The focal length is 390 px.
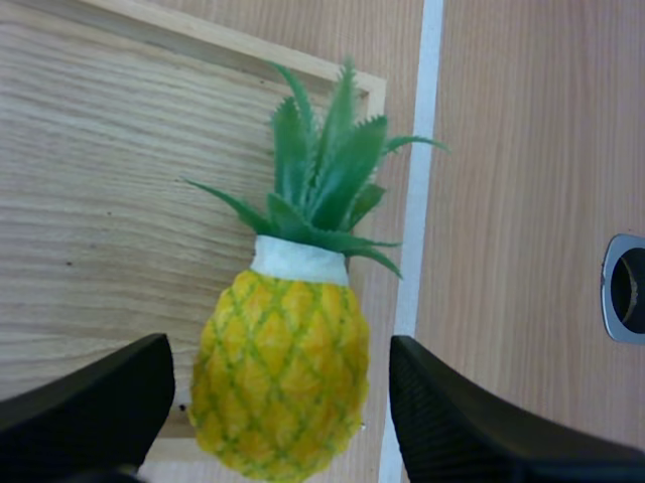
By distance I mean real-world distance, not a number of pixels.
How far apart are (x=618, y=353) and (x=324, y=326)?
0.231 m

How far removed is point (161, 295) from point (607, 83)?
0.295 meters

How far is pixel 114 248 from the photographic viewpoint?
145 mm

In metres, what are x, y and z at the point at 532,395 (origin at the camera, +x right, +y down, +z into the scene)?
(0.117, 0.085, 0.218)

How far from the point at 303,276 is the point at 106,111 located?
0.102m

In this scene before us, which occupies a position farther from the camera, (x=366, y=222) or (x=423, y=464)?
(x=366, y=222)

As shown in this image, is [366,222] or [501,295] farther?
[501,295]

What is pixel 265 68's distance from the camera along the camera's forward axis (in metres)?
0.160

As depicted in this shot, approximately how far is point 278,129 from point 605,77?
24.7 centimetres

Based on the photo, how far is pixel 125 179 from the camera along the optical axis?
0.148 meters

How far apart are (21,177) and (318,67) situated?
0.119 metres

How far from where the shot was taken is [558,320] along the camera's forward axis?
0.746 feet

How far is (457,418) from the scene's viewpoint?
0.069m

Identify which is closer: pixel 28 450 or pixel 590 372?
pixel 28 450

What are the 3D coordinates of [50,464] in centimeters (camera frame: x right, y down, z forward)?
(-4.7, 3.8, 6.7)

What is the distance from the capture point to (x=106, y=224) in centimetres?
14.5

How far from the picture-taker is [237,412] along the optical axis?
10.6 centimetres

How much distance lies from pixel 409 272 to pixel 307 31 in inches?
4.99

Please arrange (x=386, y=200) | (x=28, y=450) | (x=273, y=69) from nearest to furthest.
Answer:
(x=28, y=450)
(x=273, y=69)
(x=386, y=200)

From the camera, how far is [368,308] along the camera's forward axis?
18.7 centimetres

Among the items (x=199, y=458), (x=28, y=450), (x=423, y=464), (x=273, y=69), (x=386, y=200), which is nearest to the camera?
(x=28, y=450)

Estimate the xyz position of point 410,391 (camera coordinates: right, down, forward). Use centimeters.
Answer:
(2.1, 3.6, 9.6)

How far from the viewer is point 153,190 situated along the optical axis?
151mm
